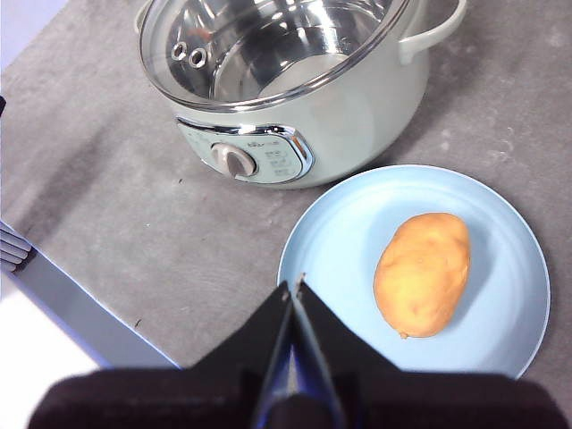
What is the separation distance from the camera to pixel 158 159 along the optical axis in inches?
18.84

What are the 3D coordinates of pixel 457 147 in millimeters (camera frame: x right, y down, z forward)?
(150, -61, 371)

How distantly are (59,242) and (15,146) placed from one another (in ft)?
0.69

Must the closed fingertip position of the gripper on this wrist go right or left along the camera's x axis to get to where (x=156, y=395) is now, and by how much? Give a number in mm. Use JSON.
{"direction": "left", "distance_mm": 18}

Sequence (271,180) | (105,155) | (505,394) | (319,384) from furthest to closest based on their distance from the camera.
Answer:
1. (105,155)
2. (271,180)
3. (319,384)
4. (505,394)

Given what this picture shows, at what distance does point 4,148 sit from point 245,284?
0.46 meters

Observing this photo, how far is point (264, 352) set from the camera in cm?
8.5

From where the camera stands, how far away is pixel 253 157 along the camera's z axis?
12.66 inches

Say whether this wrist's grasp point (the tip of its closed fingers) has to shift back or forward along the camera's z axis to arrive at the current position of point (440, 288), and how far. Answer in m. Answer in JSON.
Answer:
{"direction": "forward", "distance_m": 0.136}

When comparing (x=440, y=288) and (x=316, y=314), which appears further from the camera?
(x=440, y=288)

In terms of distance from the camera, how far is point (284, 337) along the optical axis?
0.10 m

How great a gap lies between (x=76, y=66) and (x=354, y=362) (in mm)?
687

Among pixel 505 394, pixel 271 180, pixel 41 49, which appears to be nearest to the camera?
pixel 505 394

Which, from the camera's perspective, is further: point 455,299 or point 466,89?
point 466,89

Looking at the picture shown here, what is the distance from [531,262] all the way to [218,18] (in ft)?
1.16

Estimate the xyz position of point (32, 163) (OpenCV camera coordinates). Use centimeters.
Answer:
(-35.2, -6.8, 54.8)

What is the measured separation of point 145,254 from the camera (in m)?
0.42

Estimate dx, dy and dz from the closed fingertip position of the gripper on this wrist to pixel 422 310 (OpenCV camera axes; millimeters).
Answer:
(87, 39, 138)

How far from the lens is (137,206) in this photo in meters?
0.46

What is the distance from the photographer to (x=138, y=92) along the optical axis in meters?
0.55

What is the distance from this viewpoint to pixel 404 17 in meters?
0.28

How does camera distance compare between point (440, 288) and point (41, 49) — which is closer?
point (440, 288)

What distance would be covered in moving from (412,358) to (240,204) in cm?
21.8

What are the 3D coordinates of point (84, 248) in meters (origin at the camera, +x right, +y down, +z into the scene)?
(-0.234, 0.040, 0.453)

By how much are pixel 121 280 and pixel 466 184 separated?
34.4 cm

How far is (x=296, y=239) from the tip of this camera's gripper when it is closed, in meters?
0.22

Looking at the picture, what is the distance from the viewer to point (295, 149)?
1.021 ft
